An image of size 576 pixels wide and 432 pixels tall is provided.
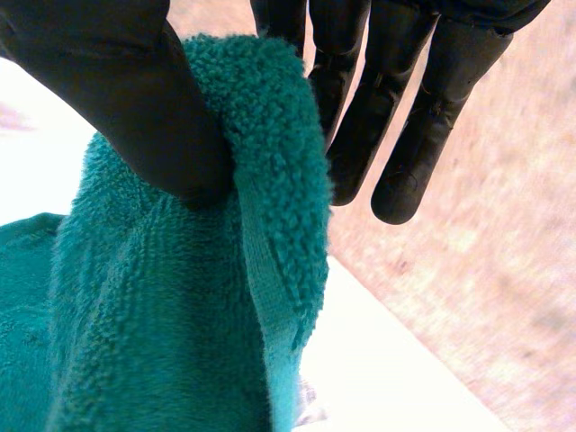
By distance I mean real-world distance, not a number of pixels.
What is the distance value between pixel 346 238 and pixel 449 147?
0.701ft

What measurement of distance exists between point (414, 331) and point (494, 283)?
140mm

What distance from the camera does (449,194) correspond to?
519 mm

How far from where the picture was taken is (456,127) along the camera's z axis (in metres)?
0.507

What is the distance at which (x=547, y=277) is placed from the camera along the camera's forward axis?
1.539 ft

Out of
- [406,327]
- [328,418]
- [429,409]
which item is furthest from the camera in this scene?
[406,327]

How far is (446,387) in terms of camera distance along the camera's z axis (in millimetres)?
497

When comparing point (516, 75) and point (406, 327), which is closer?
point (516, 75)

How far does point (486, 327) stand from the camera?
0.509 metres

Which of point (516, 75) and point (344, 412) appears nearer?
point (344, 412)

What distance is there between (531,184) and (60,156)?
0.578 meters

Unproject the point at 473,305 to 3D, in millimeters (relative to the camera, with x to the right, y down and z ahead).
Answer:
(276, 135, 514)

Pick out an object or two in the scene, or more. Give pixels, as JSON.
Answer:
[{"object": "towel", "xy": [180, 305]}]

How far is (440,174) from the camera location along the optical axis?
0.523m

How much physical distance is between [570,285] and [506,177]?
161 millimetres

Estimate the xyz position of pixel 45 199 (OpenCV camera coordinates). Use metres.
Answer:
(-0.218, -0.013, 0.320)

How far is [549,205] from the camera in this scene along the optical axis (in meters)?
0.462

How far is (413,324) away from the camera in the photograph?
1.830 feet
